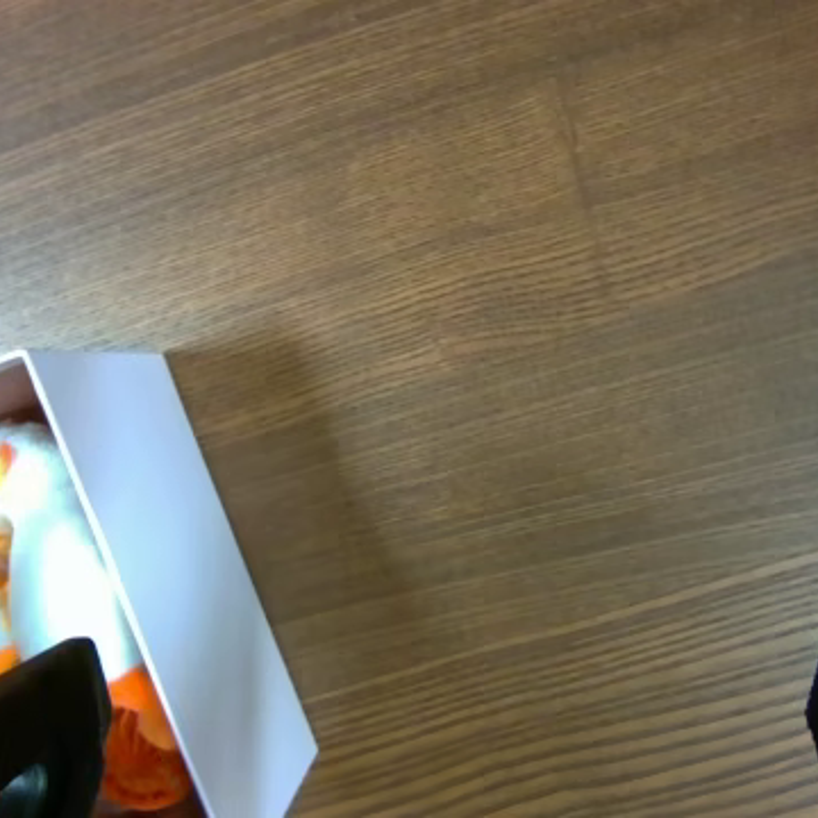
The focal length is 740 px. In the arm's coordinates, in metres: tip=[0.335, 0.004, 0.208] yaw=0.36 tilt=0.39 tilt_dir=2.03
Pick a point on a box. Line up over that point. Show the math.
Box: at (103, 394)
Spot straight below the gripper: (500, 466)
Gap right in the image ~ -0.142 m
Gap up in the image ~ 0.031 m
Image right, in the arm's axes = (cos(yaw), sin(yaw)) = (cos(0.36), sin(0.36)) = (0.936, 0.352)
Image up, in the arm's axes = (-sin(yaw), cos(yaw)) = (-0.352, 0.936)
Move = gap right * image right + gap up * image up = -0.142 * (0.936, 0.352) + 0.031 * (-0.352, 0.936) = (-0.144, -0.021) m
New position = tip + move = (0.335, 0.004) + (-0.144, -0.021) = (0.191, -0.017) m
Length of the move = sqrt((-0.144)**2 + (-0.021)**2) = 0.146 m
Lined up to begin with (within 0.02 m)? 0.146 >= 0.02, so no
